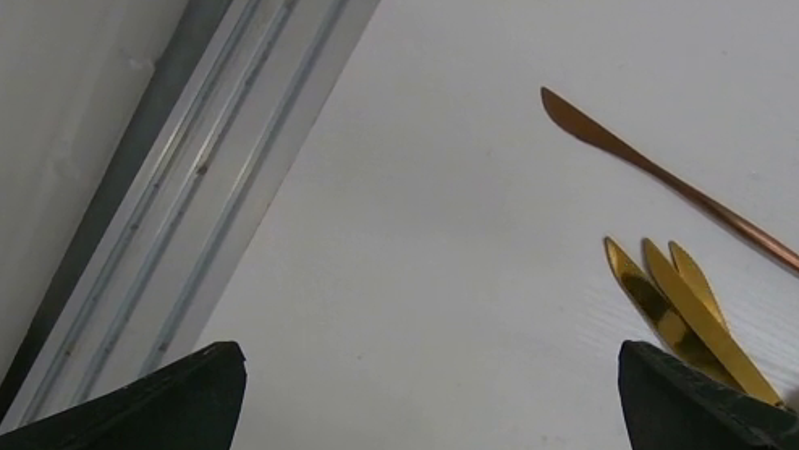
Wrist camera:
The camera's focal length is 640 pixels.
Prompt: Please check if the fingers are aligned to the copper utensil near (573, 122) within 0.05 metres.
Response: No.

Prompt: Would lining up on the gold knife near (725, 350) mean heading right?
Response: Yes.

